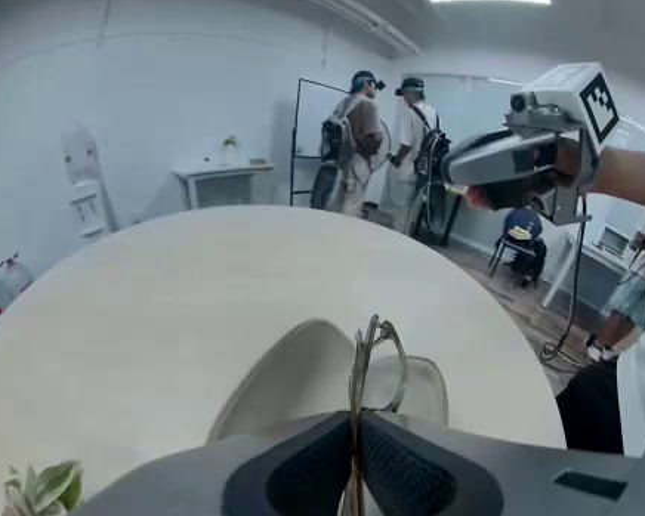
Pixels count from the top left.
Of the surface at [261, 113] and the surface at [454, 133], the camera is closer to the surface at [261, 113].
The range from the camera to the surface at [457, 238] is 10.4ft.
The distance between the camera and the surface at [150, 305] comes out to 0.9ft.
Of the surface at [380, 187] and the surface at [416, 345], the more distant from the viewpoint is the surface at [380, 187].
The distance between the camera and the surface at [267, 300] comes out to 1.0ft.
